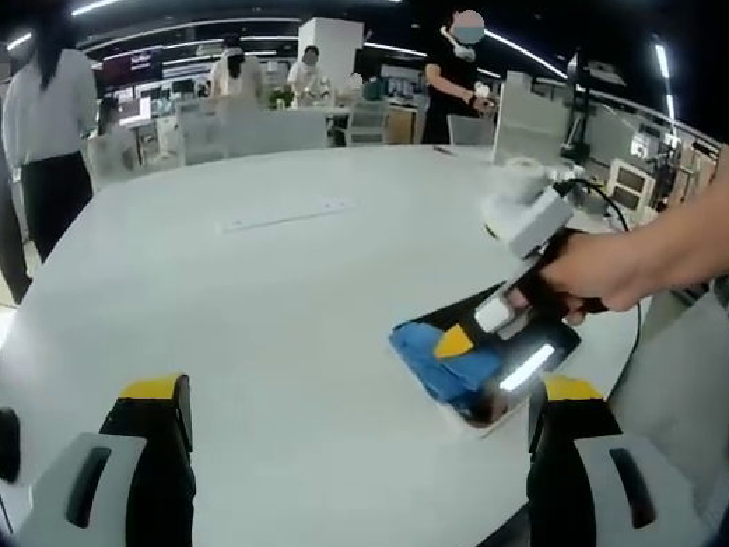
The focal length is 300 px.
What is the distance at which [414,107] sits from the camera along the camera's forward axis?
11.402 feet

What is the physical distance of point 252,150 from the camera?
1.076 meters

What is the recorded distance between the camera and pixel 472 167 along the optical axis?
1.119 meters

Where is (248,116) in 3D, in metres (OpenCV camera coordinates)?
(-0.462, -0.621, 0.999)

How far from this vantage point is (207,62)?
3200 mm

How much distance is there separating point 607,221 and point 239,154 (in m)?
1.418

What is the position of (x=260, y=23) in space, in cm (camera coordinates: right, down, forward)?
(-157.6, -383.8, 313.3)

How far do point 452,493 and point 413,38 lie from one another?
5157 mm

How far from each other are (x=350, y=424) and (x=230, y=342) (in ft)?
0.586

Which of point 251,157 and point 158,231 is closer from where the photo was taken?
point 158,231

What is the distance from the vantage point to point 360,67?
3137 millimetres

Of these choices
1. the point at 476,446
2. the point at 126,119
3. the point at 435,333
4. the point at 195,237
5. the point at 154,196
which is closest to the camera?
the point at 476,446

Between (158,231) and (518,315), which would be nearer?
(518,315)

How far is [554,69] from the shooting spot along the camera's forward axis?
3.282 m

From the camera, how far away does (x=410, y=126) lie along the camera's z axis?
135.48 inches

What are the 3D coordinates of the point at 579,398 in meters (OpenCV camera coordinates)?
(0.076, 0.045, 0.077)

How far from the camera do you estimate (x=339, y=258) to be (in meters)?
0.508

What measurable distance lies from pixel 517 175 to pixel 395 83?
4.795m

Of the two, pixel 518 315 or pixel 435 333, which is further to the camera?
pixel 435 333

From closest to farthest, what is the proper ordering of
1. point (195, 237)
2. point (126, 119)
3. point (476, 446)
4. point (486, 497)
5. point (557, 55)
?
point (486, 497) < point (476, 446) < point (195, 237) < point (126, 119) < point (557, 55)

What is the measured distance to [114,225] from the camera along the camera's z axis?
23.06 inches

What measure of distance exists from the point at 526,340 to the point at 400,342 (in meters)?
0.176

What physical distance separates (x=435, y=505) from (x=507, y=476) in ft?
0.239
